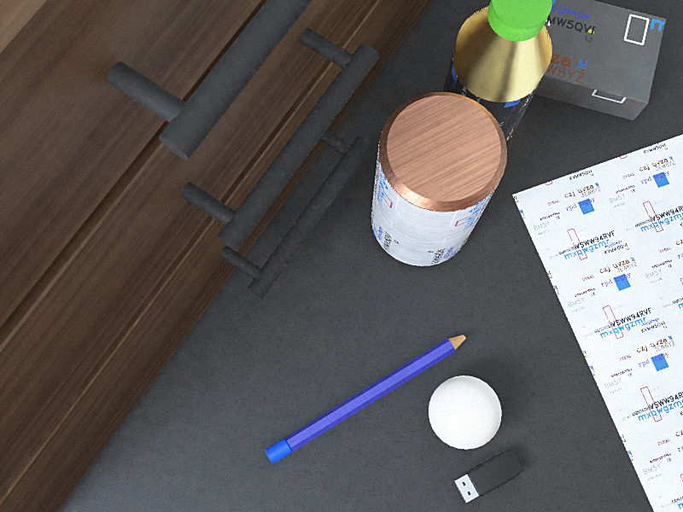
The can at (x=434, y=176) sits 38.0cm from the camera.
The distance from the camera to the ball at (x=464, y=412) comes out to 42.8cm.
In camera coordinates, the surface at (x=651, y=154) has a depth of 51.2cm.
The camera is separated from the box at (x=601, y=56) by 50.1cm.
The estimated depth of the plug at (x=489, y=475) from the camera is 45.0cm.
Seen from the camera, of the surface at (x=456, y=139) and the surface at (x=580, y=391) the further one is the surface at (x=580, y=391).
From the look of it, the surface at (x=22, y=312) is 27.4cm from the camera.
